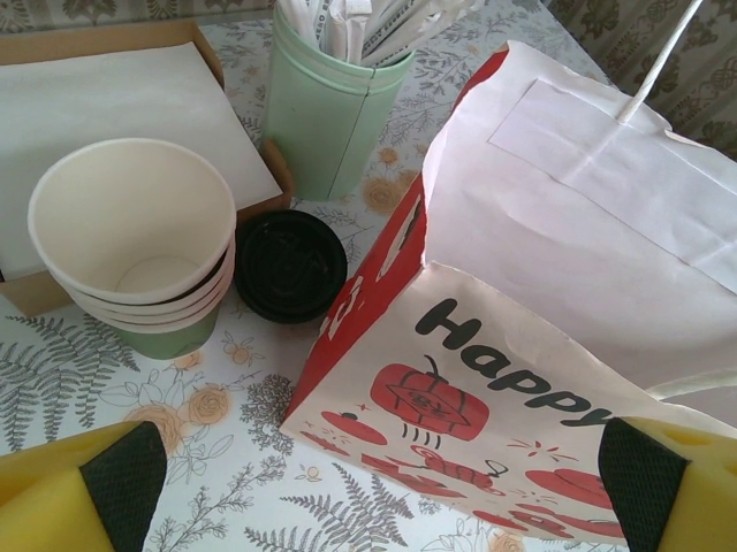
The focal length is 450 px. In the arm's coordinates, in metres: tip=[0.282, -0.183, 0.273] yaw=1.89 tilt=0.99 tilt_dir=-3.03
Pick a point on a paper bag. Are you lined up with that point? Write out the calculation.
Paper bag: pixel (546, 278)
Going straight down, the gripper lands at: (271, 500)
Error right in the image ≈ 0.138 m
Error up in the image ≈ 0.114 m
Image right, in the arm's axes = (cos(yaw), sin(yaw)) = (cos(1.89), sin(1.89)) = (-0.314, 0.949)
Image up, in the arm's axes = (-sin(yaw), cos(yaw)) = (-0.949, -0.314)
Move = error right · image right + error up · image up = 0.138 · (-0.314, 0.949) + 0.114 · (-0.949, -0.314) = (-0.152, 0.095) m
Goal = tip + move = (0.282, -0.183) + (-0.152, 0.095) = (0.130, -0.088) m
Length of the move = √((-0.152)² + 0.095²) = 0.179 m
Lined up (within 0.02 m)? 0.179 ≥ 0.02, so no
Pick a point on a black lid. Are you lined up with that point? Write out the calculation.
Black lid: pixel (290, 255)
Going straight down, the gripper lands at: (271, 500)
Error right in the image ≈ -0.004 m
Error up in the image ≈ 0.182 m
Image right, in the arm's axes = (cos(yaw), sin(yaw)) = (cos(1.89), sin(1.89)) = (-0.314, 0.949)
Image up, in the arm's axes = (-sin(yaw), cos(yaw)) = (-0.949, -0.314)
Move = error right · image right + error up · image up = -0.004 · (-0.314, 0.949) + 0.182 · (-0.949, -0.314) = (-0.171, -0.061) m
Goal = tip + move = (0.282, -0.183) + (-0.171, -0.061) = (0.111, -0.244) m
Length of the move = √((-0.171)² + (-0.061)²) = 0.182 m
Lined up (within 0.02 m)? 0.182 ≥ 0.02, so no
